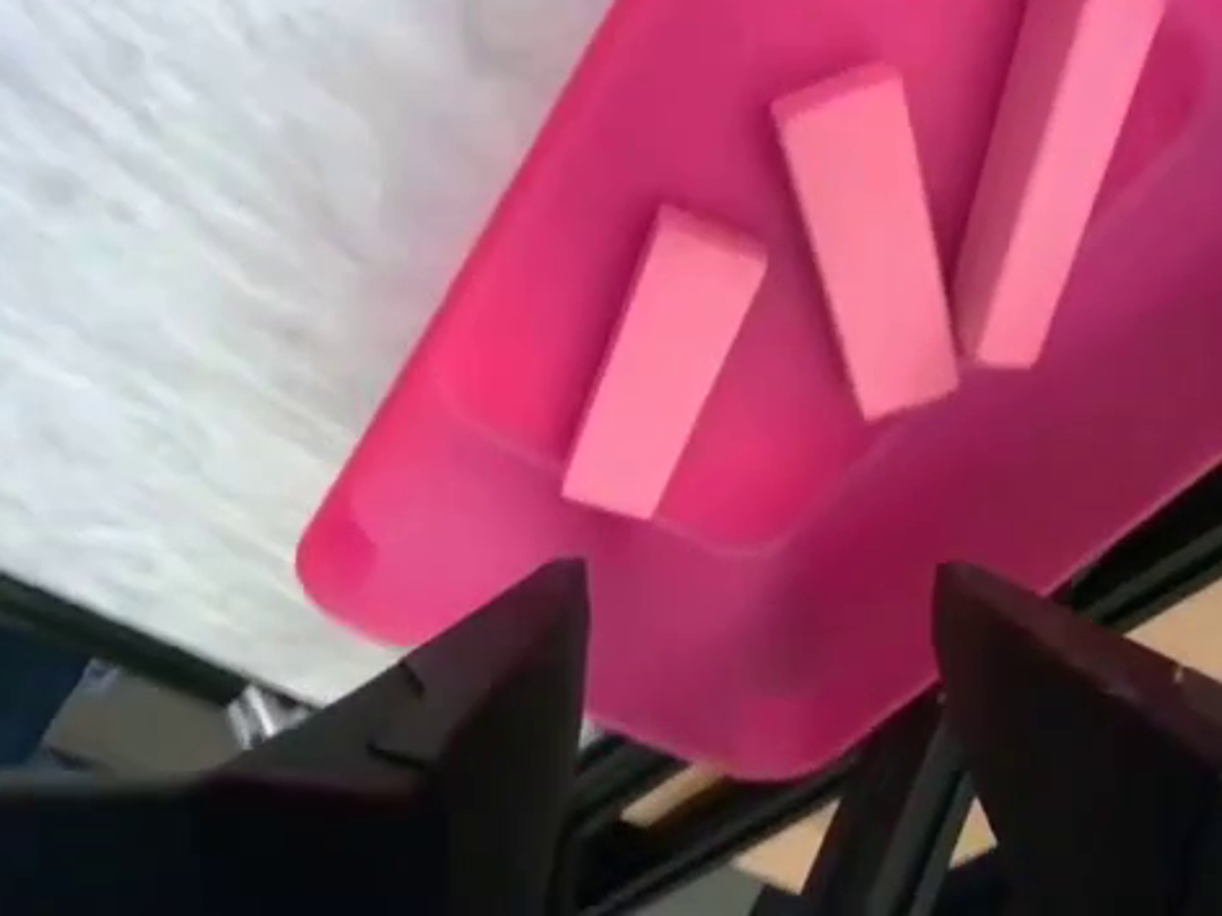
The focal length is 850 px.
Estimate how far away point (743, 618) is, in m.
0.230
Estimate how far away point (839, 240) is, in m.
0.175
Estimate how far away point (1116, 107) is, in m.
0.154
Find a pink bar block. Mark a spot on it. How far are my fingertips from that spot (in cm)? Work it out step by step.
Where the fingertips would meet: at (778, 593), depth ≈ 10.9 cm
Pink bar block: at (844, 120), depth ≈ 16.2 cm
Ahead = object depth - fingertip depth = 16.2 - 10.9 = 5.3 cm
Right of the fingertips ≈ 1.8 cm
Down from the fingertips ≈ -8.2 cm
Straight-line distance = √(ahead² + right² + down²) = √(5.3² + 1.8² + (-8.2)²) = 9.9 cm
